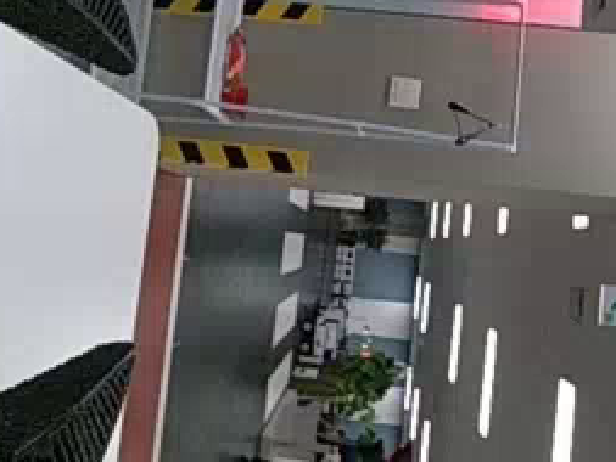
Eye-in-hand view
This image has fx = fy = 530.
Camera-to-spot at column 373, row 44 range?

2.14 m

Tell me the distance from the camera to the spot at column 196, row 224.

3.60 m

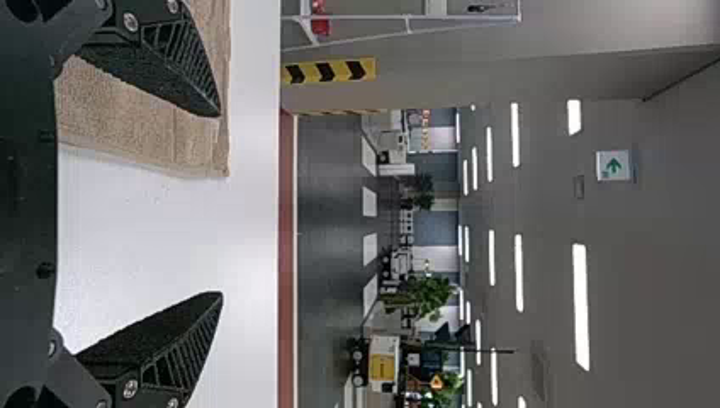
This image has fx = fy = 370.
Camera-to-spot at column 43, row 352 range?

0.11 m

Tell me the distance from the camera to the spot at column 112, row 223.

0.32 m

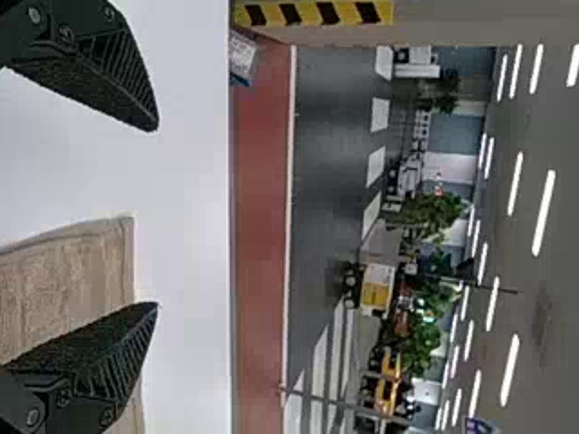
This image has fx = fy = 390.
Camera-to-spot at column 317, row 87 range?

3.60 m

Tell me the distance from the camera to the spot at column 411, row 284.

12.96 m

